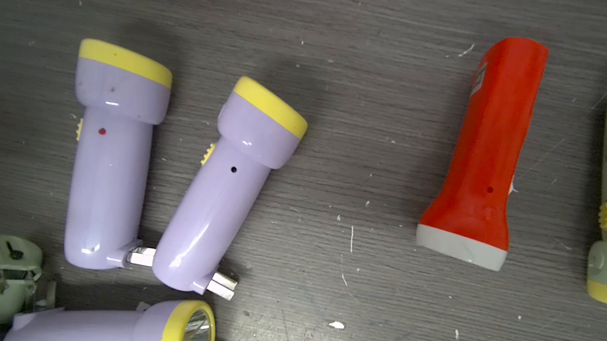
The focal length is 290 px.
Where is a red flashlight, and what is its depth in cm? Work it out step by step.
Location: (462, 228)
Edges: (456, 257), (533, 40)
Span in pixels = sqrt((533 - 456)**2 + (257 - 40)**2) = 230 px
True span ~ 11.5 cm
Depth = focal length * true span / span in pixels = 290 * 11.5 / 230 = 14.5 cm
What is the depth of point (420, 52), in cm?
18.9
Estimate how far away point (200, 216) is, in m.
0.163
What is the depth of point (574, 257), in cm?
19.0
